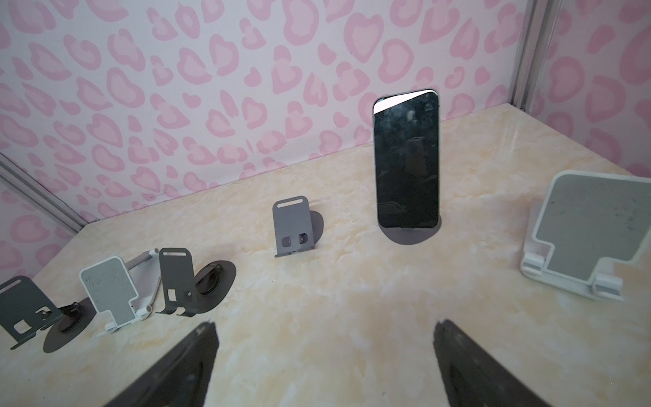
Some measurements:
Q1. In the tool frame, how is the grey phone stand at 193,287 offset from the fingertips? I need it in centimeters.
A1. The TCP reaches the grey phone stand at 193,287 after a tool-frame translation of 16.9 cm to the left, 13.9 cm down and 16.2 cm forward.

